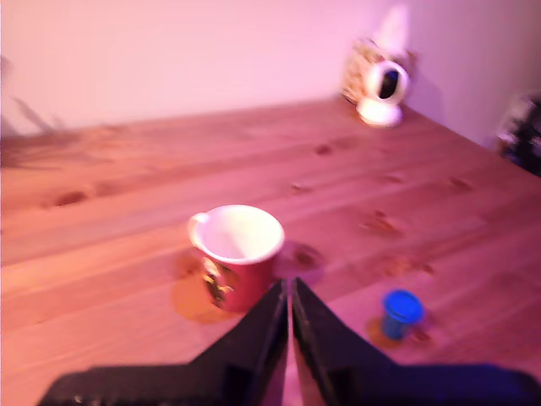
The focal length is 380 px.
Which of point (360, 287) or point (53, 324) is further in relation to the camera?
point (360, 287)

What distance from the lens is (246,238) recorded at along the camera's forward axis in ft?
1.348

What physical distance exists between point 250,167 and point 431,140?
14.66 inches

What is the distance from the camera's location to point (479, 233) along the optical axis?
0.522 metres

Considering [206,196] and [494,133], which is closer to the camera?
[206,196]

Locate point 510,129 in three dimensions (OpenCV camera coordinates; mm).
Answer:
(842, -274, 1364)

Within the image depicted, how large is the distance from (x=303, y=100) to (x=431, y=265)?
52.0cm

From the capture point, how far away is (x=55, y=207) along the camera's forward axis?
19.63 inches

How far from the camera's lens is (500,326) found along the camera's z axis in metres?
0.399

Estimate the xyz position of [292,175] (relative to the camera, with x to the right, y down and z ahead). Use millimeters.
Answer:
(31, -50, 605)

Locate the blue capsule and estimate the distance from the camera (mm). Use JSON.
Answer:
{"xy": [401, 313], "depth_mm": 352}

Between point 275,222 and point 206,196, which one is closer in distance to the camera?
point 275,222

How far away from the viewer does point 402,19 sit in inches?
31.35

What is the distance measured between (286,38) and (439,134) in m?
0.360

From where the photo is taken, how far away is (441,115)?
3.777 ft

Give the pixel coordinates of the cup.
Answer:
(237, 254)

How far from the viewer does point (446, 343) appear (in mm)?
377

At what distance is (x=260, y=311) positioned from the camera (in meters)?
0.102

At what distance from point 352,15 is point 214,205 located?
1.773 ft
